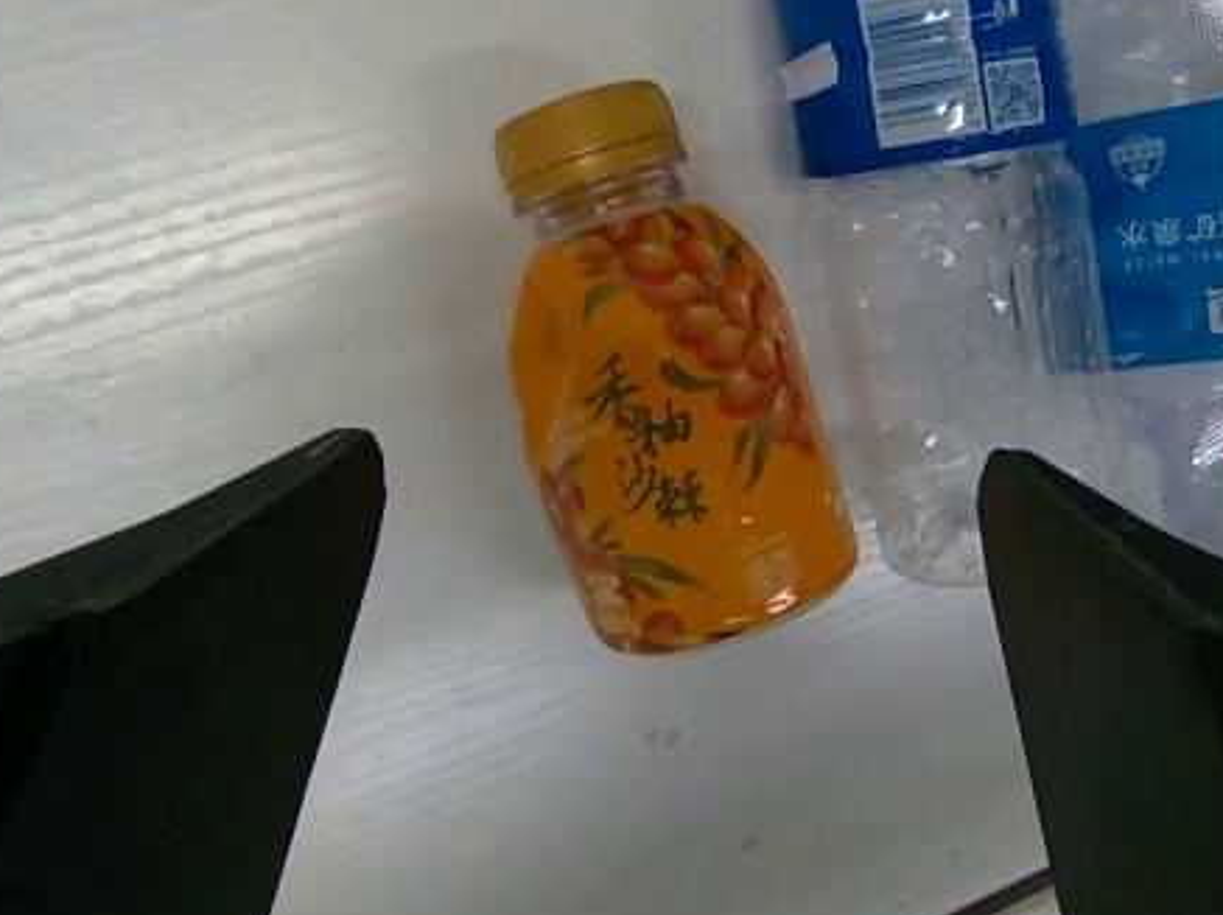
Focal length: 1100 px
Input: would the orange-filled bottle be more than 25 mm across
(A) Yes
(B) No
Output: A
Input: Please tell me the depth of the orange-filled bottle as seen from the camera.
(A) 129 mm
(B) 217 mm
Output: B
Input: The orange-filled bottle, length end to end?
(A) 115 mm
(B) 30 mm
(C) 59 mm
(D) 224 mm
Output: A
